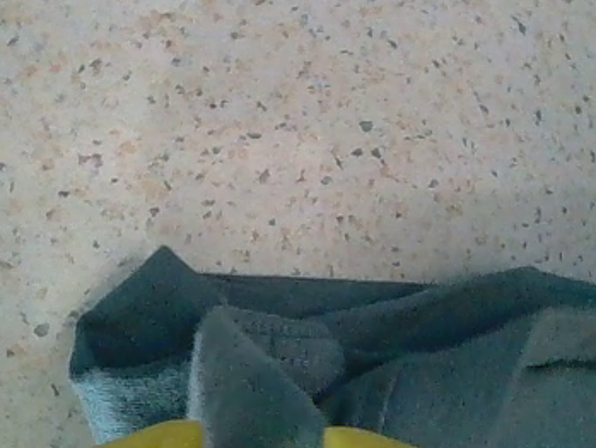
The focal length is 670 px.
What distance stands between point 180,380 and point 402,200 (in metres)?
0.096

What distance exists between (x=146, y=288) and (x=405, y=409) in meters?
0.071

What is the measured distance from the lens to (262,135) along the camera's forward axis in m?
0.187

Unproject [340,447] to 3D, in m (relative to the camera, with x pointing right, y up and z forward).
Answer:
(0.005, -0.028, 0.083)

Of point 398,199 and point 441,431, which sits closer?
point 441,431

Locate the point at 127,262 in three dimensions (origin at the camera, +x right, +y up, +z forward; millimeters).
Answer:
(-43, -10, 167)

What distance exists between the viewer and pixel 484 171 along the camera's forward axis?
223 millimetres

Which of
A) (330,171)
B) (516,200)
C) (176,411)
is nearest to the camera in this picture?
(176,411)

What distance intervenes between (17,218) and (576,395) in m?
0.161

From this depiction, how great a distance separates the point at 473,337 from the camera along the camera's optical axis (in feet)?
0.592

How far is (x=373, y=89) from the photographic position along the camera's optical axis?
0.677ft

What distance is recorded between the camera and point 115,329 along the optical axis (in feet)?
0.500

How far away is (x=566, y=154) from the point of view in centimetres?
24.1

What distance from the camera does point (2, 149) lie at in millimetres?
155

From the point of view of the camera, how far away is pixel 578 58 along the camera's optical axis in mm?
249

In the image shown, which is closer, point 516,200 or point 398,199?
point 398,199

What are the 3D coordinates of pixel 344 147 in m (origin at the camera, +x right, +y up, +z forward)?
(0.013, 0.023, 0.199)

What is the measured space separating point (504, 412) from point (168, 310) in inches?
3.74

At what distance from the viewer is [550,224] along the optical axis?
0.234m

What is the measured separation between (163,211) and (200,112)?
29 mm

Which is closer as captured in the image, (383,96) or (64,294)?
(64,294)

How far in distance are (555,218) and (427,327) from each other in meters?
0.082

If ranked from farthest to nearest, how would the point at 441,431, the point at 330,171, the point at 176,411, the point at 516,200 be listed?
the point at 516,200, the point at 330,171, the point at 441,431, the point at 176,411
